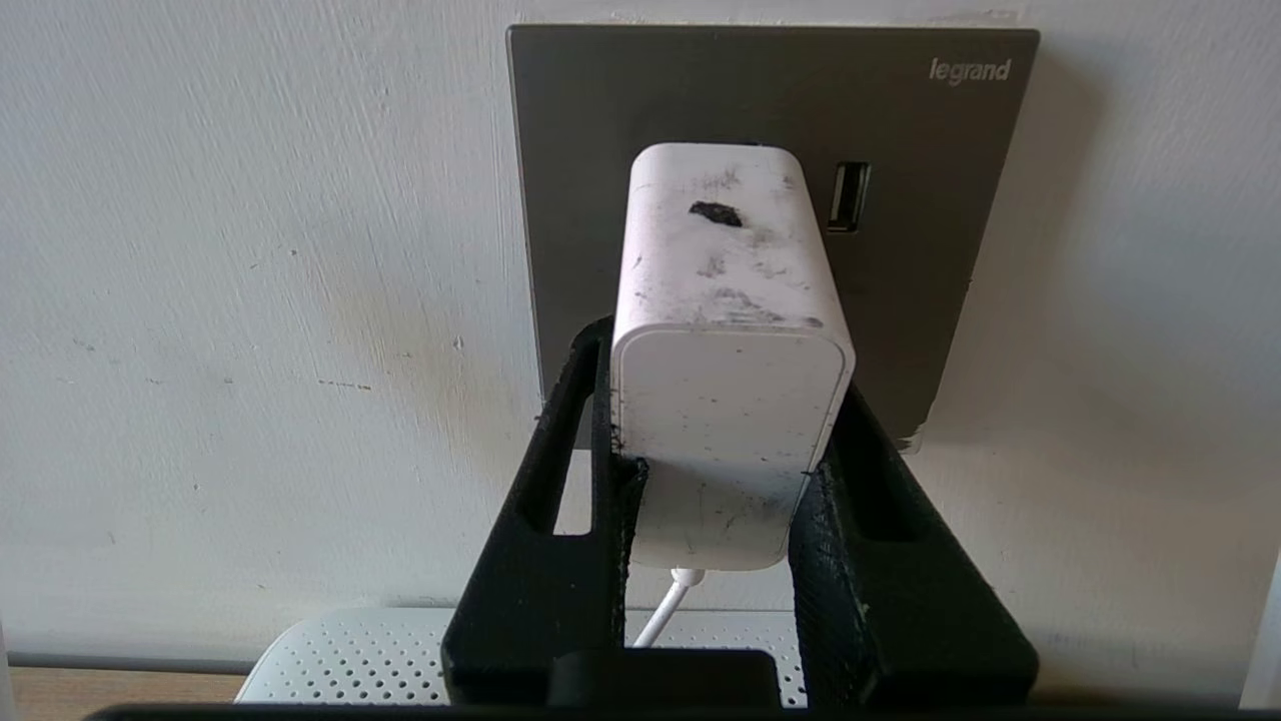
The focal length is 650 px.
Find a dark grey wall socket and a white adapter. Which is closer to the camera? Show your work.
Dark grey wall socket: at (887, 101), depth ≈ 11.9 cm
White adapter: at (732, 358), depth ≈ 8.5 cm
Depths: 8.5 < 11.9
Closer to the camera: white adapter
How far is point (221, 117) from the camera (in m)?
0.14
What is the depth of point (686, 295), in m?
0.09
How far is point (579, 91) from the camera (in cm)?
12.1
